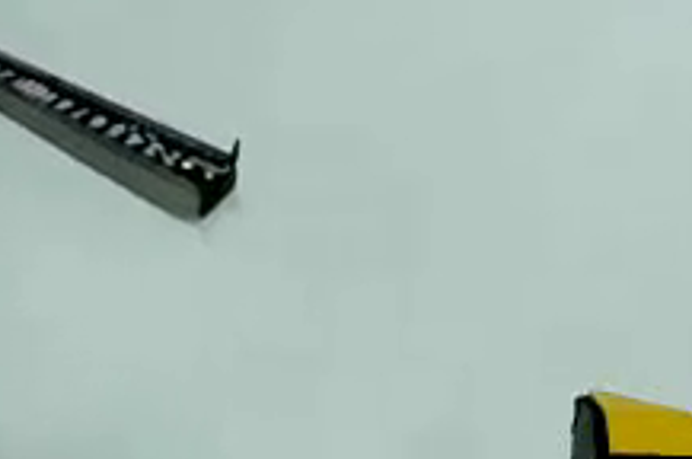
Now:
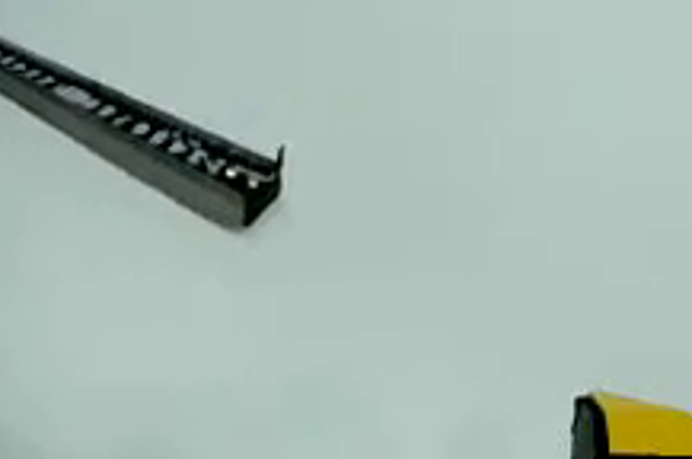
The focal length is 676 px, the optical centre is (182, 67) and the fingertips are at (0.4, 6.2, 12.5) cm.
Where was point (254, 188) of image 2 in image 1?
[210, 180]
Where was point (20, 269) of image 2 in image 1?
out of view
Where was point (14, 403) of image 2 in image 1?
out of view
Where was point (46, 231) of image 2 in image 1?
[6, 222]
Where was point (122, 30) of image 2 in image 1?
[85, 27]
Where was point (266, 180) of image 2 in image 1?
[221, 172]
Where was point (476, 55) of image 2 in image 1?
[433, 64]
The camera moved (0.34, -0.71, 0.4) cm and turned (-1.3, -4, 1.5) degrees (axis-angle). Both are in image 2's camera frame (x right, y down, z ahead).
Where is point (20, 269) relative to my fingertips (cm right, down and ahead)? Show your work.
In image 1: out of view, so can't triangulate
Estimated depth: about 23.3 cm
Right of the camera: about -5.9 cm
Down from the camera: about 7.3 cm
From the fingertips = (right, down, depth) - fingertips = (-5.9, 7.3, 23.3) - (0.4, 6.2, 12.5) = (-6.3, 1.1, 10.8) cm
Between the fingers? no
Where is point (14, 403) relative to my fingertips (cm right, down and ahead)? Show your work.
In image 1: out of view, so can't triangulate
Estimated depth: about 19.0 cm
Right of the camera: about -5.3 cm
Down from the camera: about 10.6 cm
From the fingertips = (right, down, depth) - fingertips = (-5.3, 10.6, 19.0) - (0.4, 6.2, 12.5) = (-5.7, 4.4, 6.5) cm
Between the fingers? no
